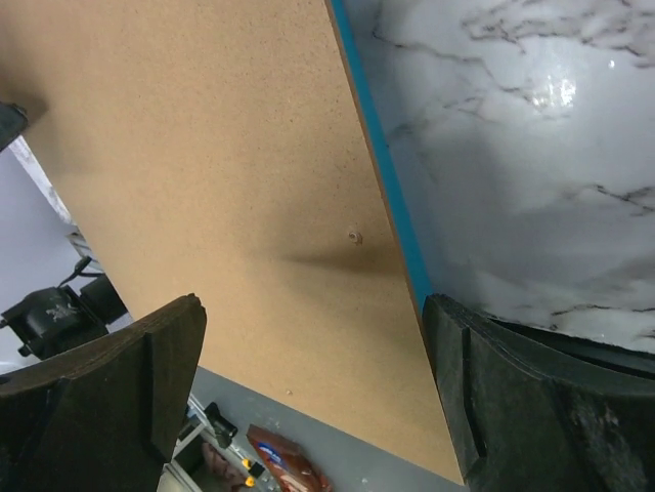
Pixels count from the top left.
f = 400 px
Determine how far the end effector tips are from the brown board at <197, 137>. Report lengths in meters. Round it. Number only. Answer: 0.09
